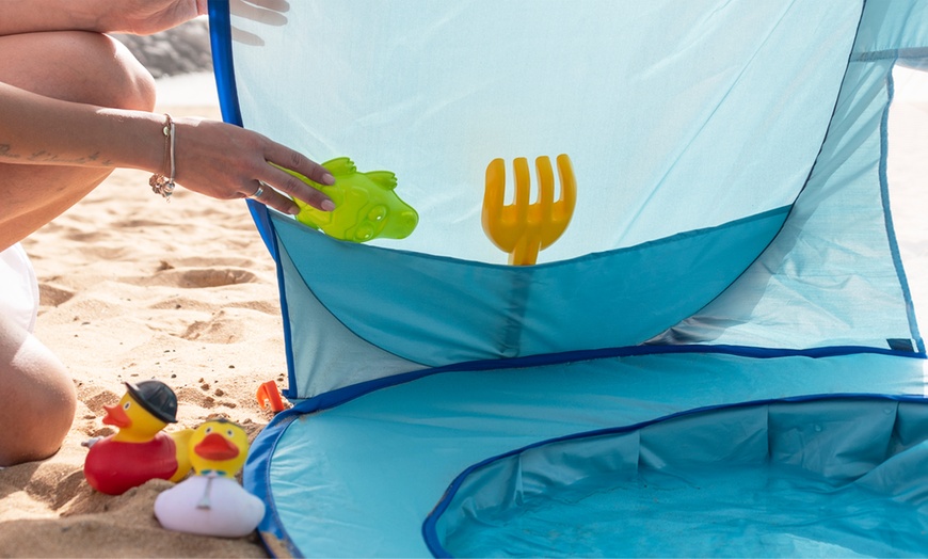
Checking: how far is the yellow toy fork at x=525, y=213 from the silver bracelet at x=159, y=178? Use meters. 0.35 m.
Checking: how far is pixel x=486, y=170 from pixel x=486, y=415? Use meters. 0.24 m.
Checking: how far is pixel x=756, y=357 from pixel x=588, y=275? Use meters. 0.22 m.
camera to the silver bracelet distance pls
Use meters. 1.32 m.
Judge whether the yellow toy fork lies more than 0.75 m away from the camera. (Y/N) Y.
